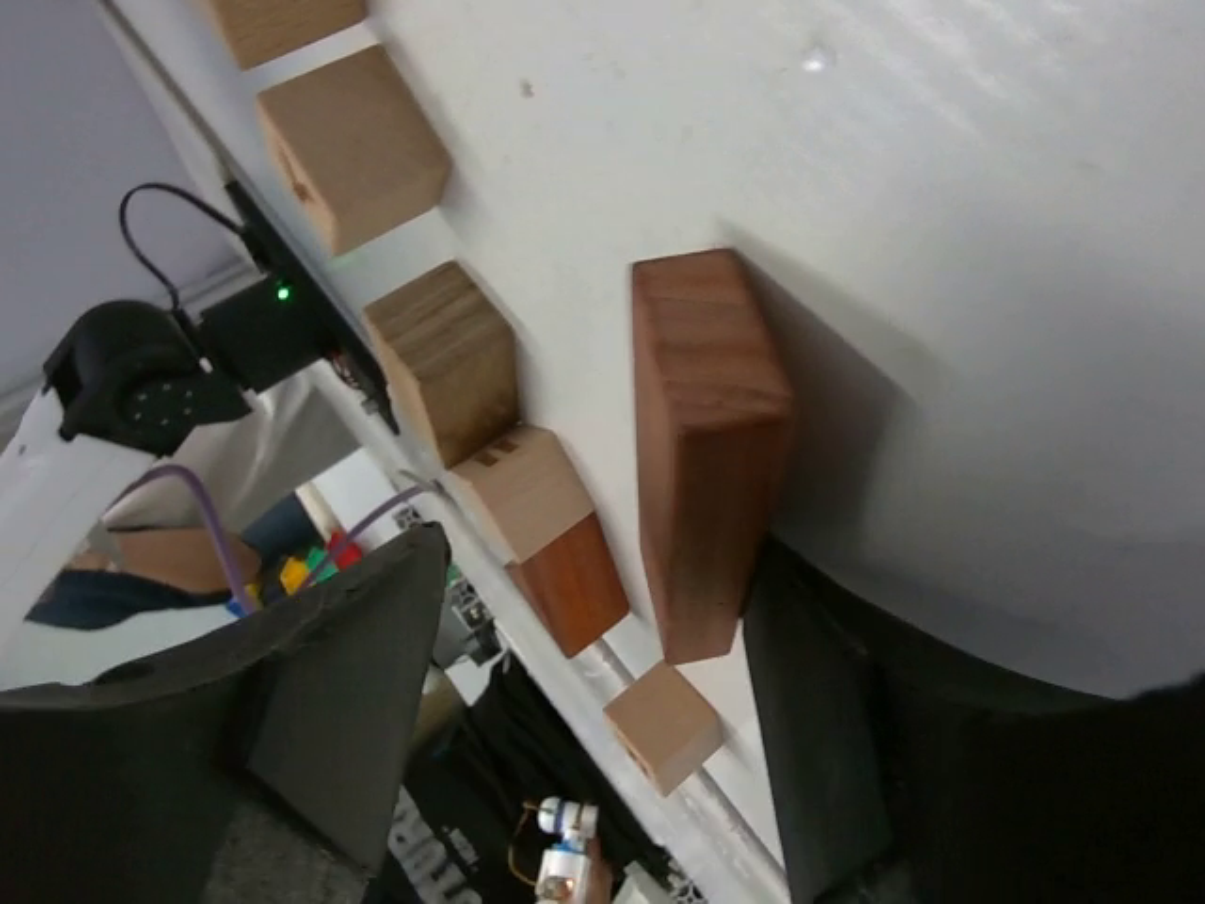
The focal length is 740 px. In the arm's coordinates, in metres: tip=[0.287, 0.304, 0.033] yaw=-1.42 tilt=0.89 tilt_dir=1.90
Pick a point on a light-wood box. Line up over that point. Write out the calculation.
Light-wood box: pixel (362, 159)
Spot straight below the gripper: (675, 478)
Offset right in the picture ≈ -0.085 m
Offset up in the picture ≈ 0.037 m
Picture right, in the arm's axes = (cos(yaw), sin(yaw)) = (cos(-1.42), sin(-1.42)) = (0.150, -0.989)
Picture up, in the arm's axes = (-sin(yaw), cos(yaw)) = (0.989, 0.150)
Move = offset right · picture right + offset up · picture up = -0.085 · (0.150, -0.989) + 0.037 · (0.989, 0.150) = (0.024, 0.090) m
New position = tip + move = (0.287, 0.304) + (0.024, 0.090) = (0.311, 0.394) m
Distance to move = √(0.024² + 0.090²) = 0.093 m
Lined up before the move (within 0.02 m)? 0.093 ≥ 0.02, so no
